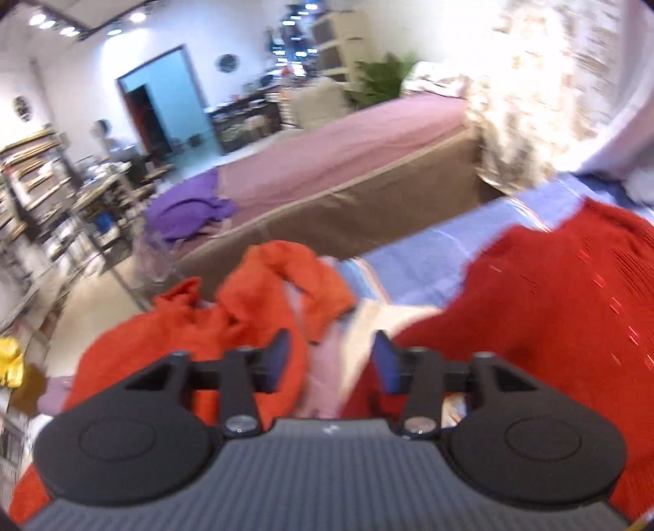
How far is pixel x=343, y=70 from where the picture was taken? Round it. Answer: 2.12m
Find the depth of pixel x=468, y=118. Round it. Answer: 0.96m
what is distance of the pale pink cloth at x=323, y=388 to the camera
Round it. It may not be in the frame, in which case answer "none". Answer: 0.32m
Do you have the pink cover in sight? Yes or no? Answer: Yes
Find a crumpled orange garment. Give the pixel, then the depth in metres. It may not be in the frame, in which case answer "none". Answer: x=245, y=310, 0.39m
